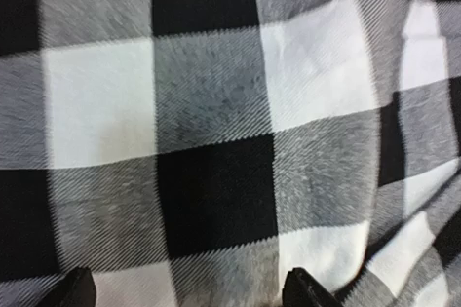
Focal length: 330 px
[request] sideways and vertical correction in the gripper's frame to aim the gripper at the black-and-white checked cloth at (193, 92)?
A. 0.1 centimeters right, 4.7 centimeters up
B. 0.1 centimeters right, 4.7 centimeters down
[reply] A
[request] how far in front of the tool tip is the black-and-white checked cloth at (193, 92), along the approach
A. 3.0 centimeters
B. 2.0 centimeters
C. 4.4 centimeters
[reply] C
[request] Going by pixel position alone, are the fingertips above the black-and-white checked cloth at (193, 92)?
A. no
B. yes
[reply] A
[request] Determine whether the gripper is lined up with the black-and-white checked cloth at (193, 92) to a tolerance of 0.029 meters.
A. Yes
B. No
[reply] B
